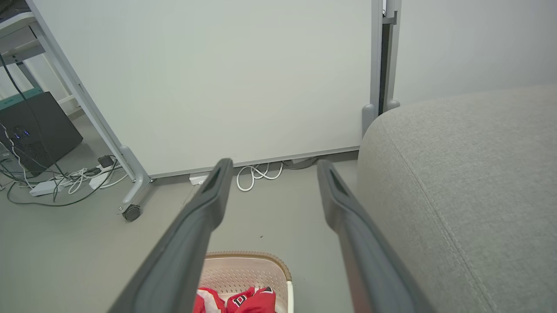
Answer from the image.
<question>Based on this photo, what's the distance between the surface at (479, 149) and the surface at (156, 231)? Round it.</question>
<answer>About 0.89 meters, straight-line.</answer>
<question>The surface at (357, 12) and the power strip near (43, 187): which is further from the camera?</question>
<answer>The power strip near (43, 187), it's more distant.</answer>
<question>How far does the camera sit from the surface at (196, 220)? Round it.</question>
<answer>Its depth is about 0.07 meters.</answer>
<question>Estimate how far the surface at (487, 152) lies from the power strip near (43, 187) in the physical scene. Round it.</question>
<answer>Around 1.88 meters, point to point.</answer>
<question>Which is nearest the camera out of the surface at (479, 149) and the surface at (284, 142)?</question>
<answer>The nearer one is the surface at (479, 149).</answer>
<question>Say the depth of the surface at (335, 245). Round it.</question>
<answer>Its depth is about 0.58 meters.</answer>
<question>Next: the surface at (487, 152) or the surface at (156, 231), which is closer to the camera?</question>
<answer>The surface at (487, 152) is closest.</answer>
